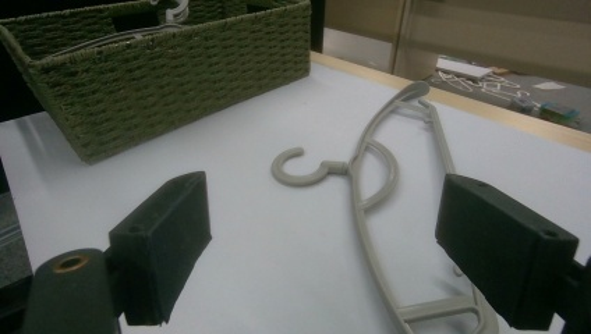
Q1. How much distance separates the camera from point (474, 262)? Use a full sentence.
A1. Point (474, 262) is at a depth of 8.2 centimetres.

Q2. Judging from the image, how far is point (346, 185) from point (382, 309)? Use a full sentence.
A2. The distance separating point (346, 185) and point (382, 309) is roughly 13.0 centimetres.

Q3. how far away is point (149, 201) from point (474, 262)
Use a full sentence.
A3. As the crow flies, point (474, 262) to point (149, 201) is 8.8 centimetres.

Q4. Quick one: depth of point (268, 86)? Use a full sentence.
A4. Point (268, 86) has a depth from the camera of 48.7 centimetres.

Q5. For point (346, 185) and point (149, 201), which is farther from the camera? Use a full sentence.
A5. Of point (346, 185) and point (149, 201), the one sitting further away is point (346, 185).

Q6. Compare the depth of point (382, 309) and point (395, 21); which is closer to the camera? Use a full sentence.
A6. From the camera's viewpoint, the closer of point (382, 309) and point (395, 21) is point (382, 309).

